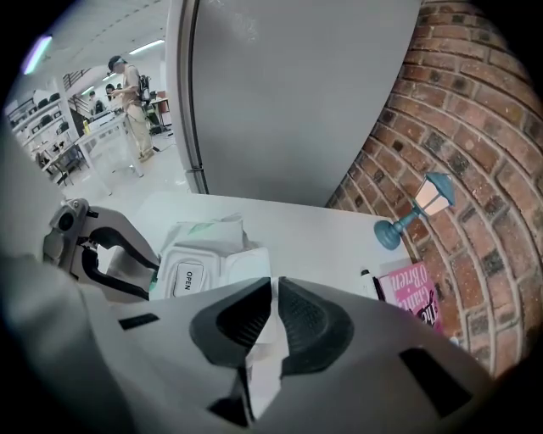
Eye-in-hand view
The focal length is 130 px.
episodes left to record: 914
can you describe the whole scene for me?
a gripper is reaching over a white surface that has a wipes pack and a pink book on it, with a brick-patterned wall on the right and a grey panel behind. in the background at the left there's a bright room with shelves, tables and someone standing in a cap.
Find the distance between pixel column 170, row 144 and the camera. Give it in centimetres.
From the viewpoint of this photo, pixel column 170, row 144 is 172.2 cm away.
what is distance of pixel column 154, row 206 to the camera
Give it in centimetres.
From the lens, pixel column 154, row 206 is about 19.0 cm away.
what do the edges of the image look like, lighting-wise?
dark and vignetted at the corners
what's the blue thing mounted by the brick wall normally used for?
it's a lamp, so it's normally used to give light.
Is the camera closer to the wet wipes pack at column 203, row 237 than to the white table at column 323, row 234?
Yes
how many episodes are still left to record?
914 episodes
Compute the depth of pixel column 378, row 214 in camera coordinates. Give it in centimetres.
The depth of pixel column 378, row 214 is 33.9 cm.
